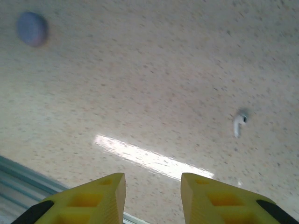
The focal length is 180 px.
The point at (101, 89) and the point at (71, 190) differ in depth, and the closer of them is the point at (71, 190).
From the lens, the pale purple round case at pixel (32, 28) is about 10.8 in away.
Along the camera's viewing axis, the point at (140, 158) is 10.6 in out.
Depth-wise, of the point at (67, 214) and the point at (78, 69), the nearer is the point at (67, 214).
The z-distance from the camera to the point at (31, 23) is 10.8 in.
The photo places the point at (147, 60) at a depth of 9.8 in.
The point at (147, 60) and the pale purple round case at pixel (32, 28) sit about 7.3 in from each other.
Straight-line distance, the point at (71, 190) to the point at (140, 158): 8.0 in.
